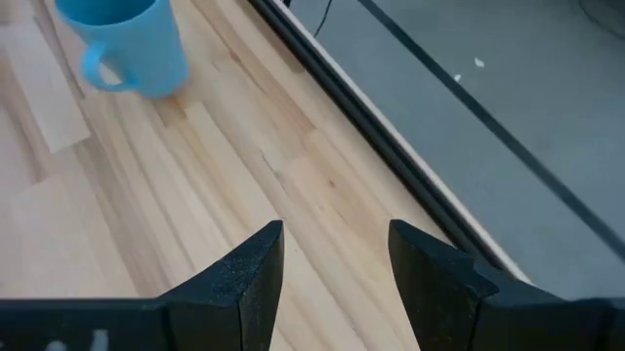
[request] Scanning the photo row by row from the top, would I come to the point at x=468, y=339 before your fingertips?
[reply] no
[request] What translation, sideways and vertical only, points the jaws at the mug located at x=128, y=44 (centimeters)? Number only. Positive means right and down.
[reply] [-16.7, -6.8]
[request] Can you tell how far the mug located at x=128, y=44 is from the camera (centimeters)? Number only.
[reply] 26.6
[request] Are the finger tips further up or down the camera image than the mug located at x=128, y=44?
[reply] down
